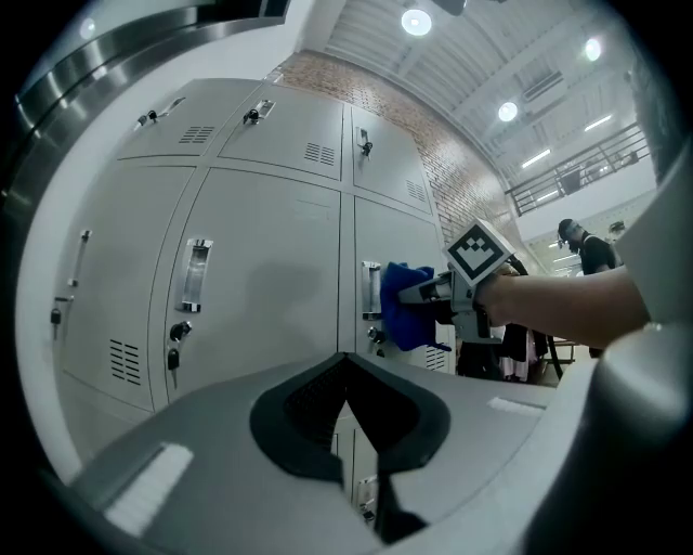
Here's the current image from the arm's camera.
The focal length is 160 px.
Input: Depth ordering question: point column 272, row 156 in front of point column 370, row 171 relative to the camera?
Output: Yes
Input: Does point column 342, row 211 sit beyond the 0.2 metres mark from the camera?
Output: Yes
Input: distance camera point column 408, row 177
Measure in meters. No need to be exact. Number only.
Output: 0.44
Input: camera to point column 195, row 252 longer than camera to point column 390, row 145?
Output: No
